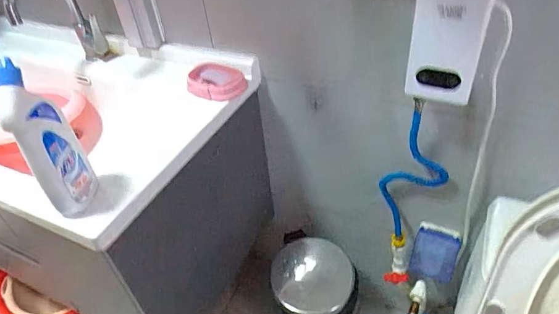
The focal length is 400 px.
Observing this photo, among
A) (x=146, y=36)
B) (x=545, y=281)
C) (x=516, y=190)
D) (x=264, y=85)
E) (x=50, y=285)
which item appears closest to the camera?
(x=545, y=281)

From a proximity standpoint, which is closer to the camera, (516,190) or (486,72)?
(486,72)

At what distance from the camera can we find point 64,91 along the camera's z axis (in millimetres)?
1091

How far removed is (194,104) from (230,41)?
0.808 feet

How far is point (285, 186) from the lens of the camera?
1.131m

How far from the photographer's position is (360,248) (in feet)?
3.652

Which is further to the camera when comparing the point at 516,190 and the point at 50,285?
the point at 50,285

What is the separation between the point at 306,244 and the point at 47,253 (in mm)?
629

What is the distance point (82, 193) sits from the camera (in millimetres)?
633

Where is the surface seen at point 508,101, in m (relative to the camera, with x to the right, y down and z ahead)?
(0.408, -0.100, 0.717)

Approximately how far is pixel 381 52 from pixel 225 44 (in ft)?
1.783

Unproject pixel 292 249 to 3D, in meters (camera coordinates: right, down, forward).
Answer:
(0.037, 0.259, 1.137)

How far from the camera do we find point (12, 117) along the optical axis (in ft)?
1.662

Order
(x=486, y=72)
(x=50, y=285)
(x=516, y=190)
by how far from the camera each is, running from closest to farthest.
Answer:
(x=486, y=72) < (x=516, y=190) < (x=50, y=285)

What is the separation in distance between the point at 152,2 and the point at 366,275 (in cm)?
95.8

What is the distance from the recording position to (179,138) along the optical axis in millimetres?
1176

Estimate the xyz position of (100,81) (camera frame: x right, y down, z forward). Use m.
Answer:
(-0.461, -0.194, 1.032)

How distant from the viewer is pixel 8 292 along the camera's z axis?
1322 millimetres

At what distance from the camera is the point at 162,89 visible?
1.031m

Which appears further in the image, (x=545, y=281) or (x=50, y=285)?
(x=50, y=285)

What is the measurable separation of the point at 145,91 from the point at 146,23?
0.245 m

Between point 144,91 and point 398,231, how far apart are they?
730mm

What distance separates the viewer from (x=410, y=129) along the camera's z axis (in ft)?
2.680
